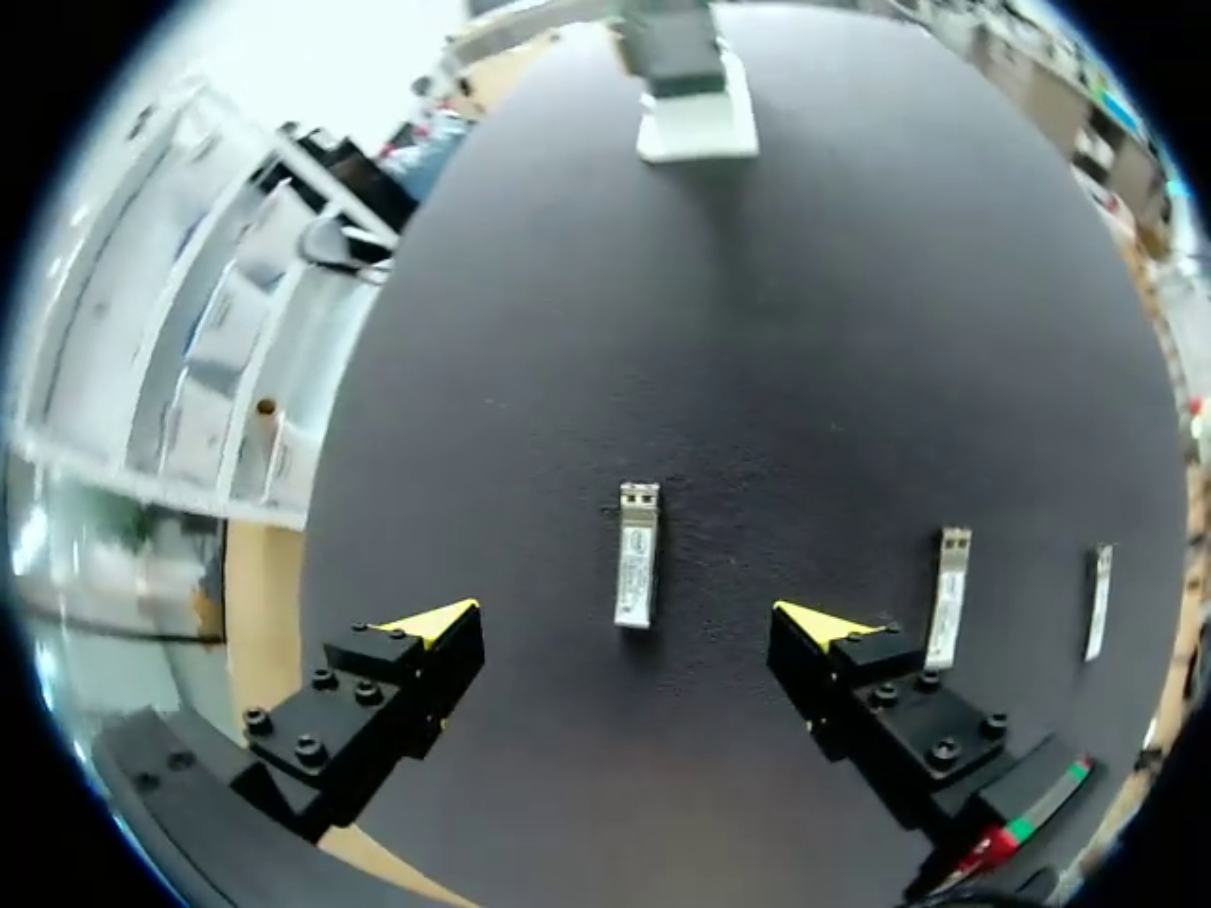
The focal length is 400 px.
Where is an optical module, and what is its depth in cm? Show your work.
Position in the image: (638, 553)
Opposite edges: (633, 629), (640, 483)
Size in pixels = sqrt((640 - 633)^2 + (629 - 483)^2) = 146 px
Physical size ≈ 5.7 cm
Distance from the camera = focal length * physical size / size in pixels = 400 * 5.7 / 146 = 15.6 cm
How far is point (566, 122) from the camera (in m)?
0.26
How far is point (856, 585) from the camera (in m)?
0.12
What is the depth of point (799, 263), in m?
0.16
